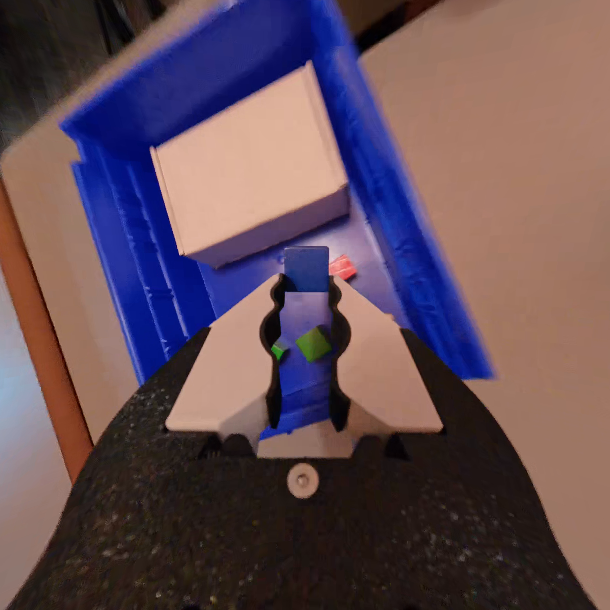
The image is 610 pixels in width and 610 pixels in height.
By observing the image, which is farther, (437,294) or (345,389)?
(437,294)

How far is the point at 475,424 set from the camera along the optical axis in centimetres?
6.4

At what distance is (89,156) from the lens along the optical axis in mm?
210

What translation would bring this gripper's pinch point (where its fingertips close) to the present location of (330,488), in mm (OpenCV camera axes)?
(5, 50, -104)

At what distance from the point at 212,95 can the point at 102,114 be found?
8.8 centimetres

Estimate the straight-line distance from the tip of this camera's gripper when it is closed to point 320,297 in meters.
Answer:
0.104

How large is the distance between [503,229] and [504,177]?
0.046m

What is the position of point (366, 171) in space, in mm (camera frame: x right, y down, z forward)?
(46, -101, 193)

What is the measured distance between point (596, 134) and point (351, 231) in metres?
0.207

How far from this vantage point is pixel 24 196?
13.66 inches

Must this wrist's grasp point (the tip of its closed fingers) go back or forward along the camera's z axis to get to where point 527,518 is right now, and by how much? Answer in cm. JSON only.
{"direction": "back", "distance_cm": 10.4}

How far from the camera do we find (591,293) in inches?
8.18

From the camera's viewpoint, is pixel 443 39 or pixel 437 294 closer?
pixel 437 294

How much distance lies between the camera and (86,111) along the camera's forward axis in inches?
7.70

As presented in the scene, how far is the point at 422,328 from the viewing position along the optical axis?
201mm

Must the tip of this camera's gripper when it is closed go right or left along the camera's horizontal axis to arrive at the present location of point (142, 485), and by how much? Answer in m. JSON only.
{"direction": "left", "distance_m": 0.033}

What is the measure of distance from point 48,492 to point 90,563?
0.415 meters

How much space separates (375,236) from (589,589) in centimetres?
33.6

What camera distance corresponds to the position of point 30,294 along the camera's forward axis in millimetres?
333

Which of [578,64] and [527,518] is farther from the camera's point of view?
[578,64]

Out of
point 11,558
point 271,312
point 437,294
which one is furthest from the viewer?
point 11,558

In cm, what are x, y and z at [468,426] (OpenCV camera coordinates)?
(4.1, 3.0, 6.4)

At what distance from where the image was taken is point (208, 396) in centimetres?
7.0

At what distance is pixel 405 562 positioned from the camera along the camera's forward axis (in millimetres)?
40

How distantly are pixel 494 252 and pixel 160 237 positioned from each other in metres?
0.306

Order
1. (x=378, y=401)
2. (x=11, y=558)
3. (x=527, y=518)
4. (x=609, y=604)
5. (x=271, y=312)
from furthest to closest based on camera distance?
(x=11, y=558) → (x=609, y=604) → (x=271, y=312) → (x=378, y=401) → (x=527, y=518)

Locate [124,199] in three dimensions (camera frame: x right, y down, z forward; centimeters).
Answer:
(-15.9, -9.3, 22.6)
